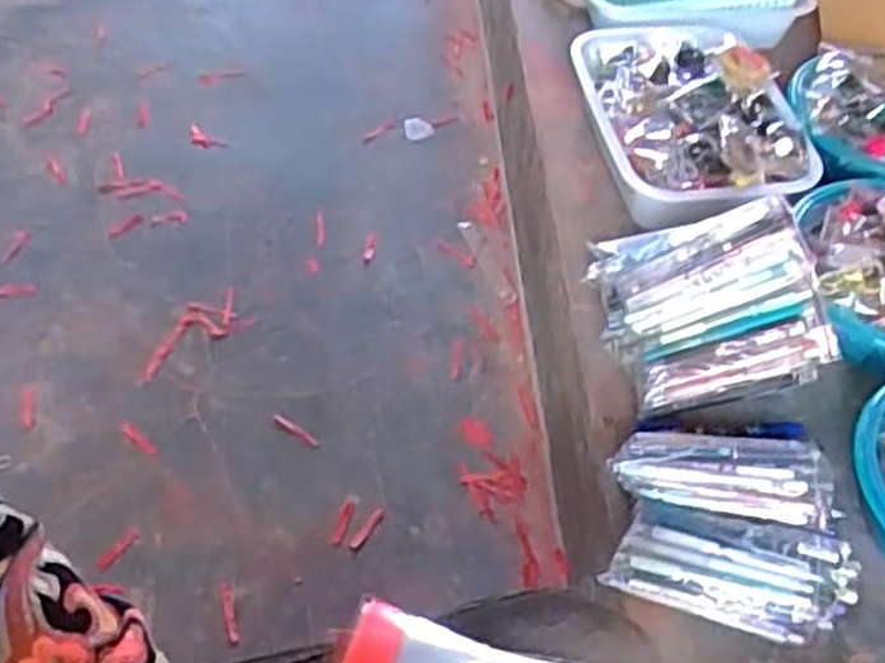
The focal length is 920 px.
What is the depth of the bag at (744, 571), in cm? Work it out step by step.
Edges: (615, 551), (859, 598)
True span ≈ 18.6 cm
Span in pixels = √((859 − 615)² + (598 − 551)²) = 248 px
Depth = focal length × true span ÷ span in pixels = 920 × 18.6 ÷ 248 = 69.0 cm
